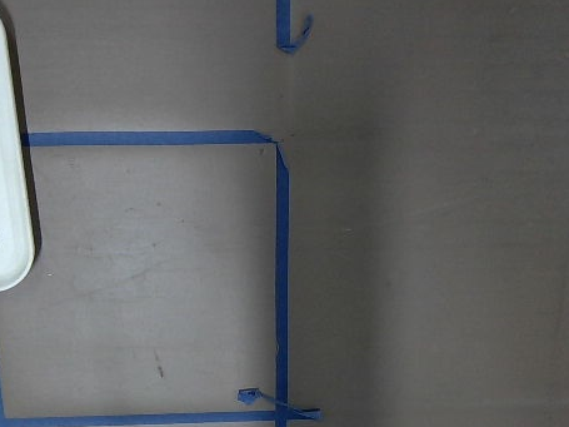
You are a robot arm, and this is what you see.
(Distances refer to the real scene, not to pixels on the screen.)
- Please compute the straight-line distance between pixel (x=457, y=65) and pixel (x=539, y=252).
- 16.8 centimetres
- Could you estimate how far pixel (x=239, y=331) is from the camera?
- 47.5 centimetres
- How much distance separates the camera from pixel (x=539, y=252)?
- 48.4 centimetres
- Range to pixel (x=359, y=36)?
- 43.2 centimetres
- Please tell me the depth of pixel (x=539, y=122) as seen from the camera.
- 45.9 centimetres
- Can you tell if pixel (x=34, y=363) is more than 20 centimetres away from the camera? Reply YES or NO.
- YES
